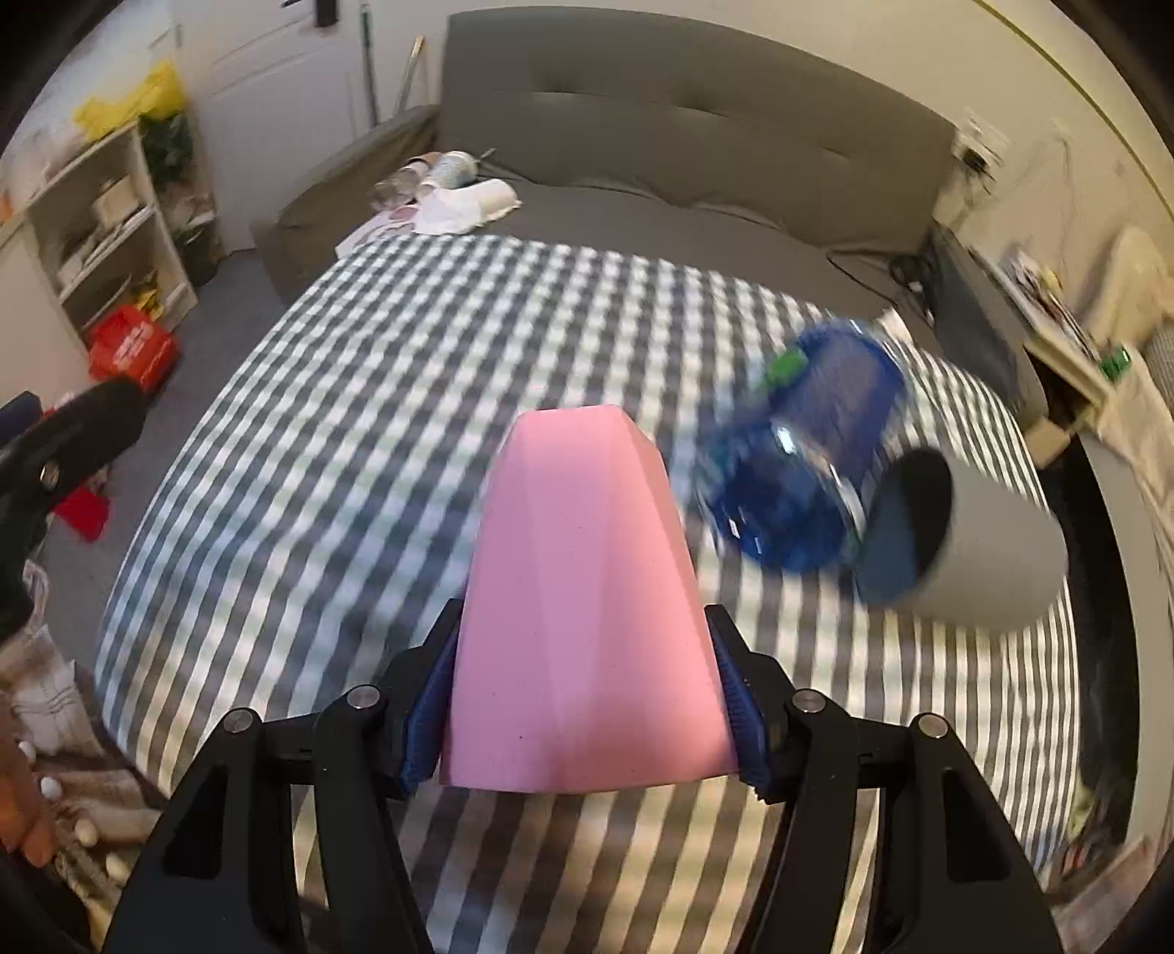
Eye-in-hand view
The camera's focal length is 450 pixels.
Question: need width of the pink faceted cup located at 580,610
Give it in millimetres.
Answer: 51

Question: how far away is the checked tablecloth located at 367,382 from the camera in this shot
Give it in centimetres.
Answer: 21.2

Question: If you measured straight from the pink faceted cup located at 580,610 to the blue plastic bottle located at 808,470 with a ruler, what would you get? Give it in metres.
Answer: 0.083

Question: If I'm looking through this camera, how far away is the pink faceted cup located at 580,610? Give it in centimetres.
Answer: 8.7

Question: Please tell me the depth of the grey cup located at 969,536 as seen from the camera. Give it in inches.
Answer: 4.5

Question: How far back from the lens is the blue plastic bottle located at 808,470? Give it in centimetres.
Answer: 12.4

